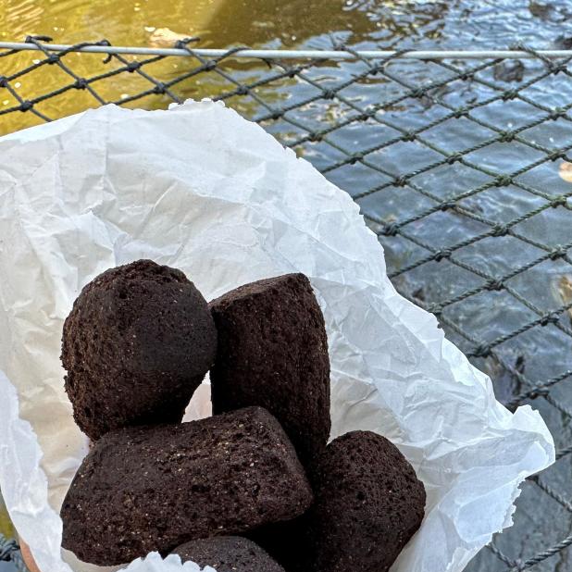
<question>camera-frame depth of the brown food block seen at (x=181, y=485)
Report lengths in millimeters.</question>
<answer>Roughly 280mm.</answer>
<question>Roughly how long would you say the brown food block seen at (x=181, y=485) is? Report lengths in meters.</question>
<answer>Roughly 0.050m.</answer>
